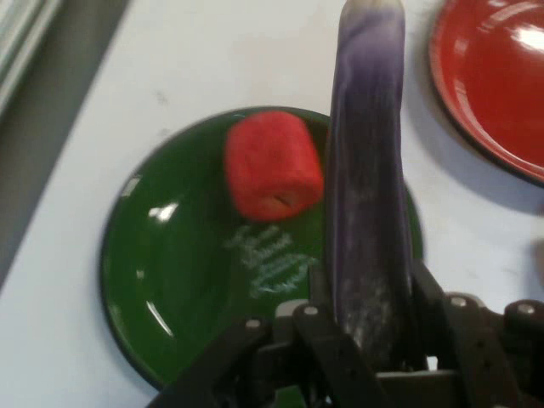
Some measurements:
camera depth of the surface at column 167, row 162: 391 millimetres
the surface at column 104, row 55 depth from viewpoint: 462 millimetres
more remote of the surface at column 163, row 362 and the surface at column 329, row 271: the surface at column 163, row 362
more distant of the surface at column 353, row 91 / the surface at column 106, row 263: the surface at column 106, row 263
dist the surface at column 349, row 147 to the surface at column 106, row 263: 232 millimetres
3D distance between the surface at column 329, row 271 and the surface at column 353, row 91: 65 millimetres
